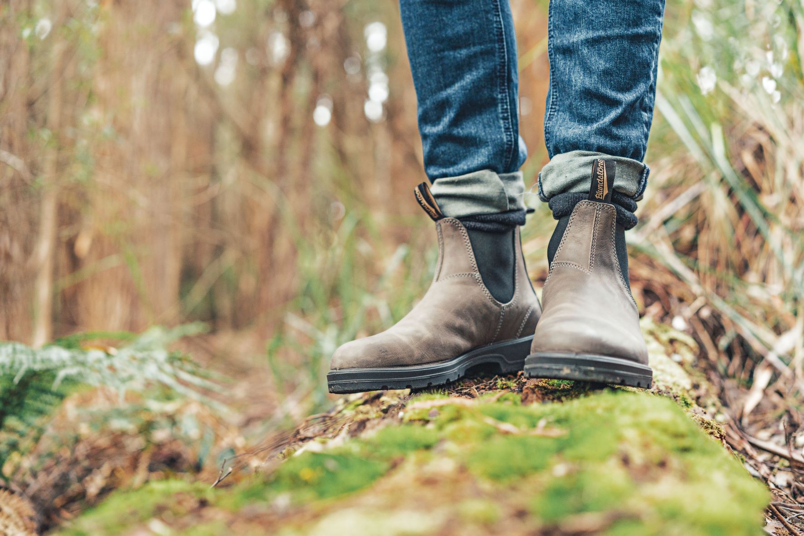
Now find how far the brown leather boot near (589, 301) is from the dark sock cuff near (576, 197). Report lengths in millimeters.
96 millimeters.

